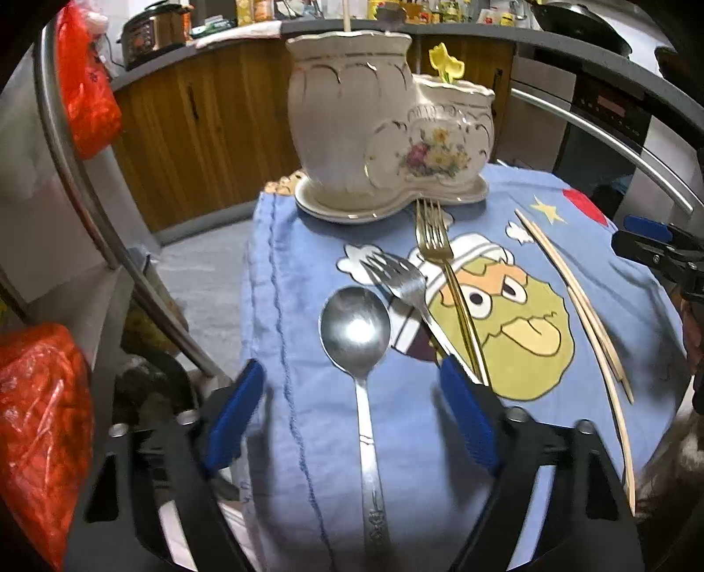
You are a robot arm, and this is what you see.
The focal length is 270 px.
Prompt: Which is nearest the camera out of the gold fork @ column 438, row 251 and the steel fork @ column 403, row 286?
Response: The steel fork.

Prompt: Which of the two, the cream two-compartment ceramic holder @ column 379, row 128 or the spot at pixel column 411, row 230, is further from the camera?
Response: The spot at pixel column 411, row 230.

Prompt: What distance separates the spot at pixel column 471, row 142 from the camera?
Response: 6.7 inches.

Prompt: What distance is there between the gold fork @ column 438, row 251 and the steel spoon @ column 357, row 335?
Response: 3.9 inches.

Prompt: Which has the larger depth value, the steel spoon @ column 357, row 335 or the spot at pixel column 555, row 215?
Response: The spot at pixel column 555, row 215.

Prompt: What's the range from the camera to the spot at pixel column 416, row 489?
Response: 3.9 inches.

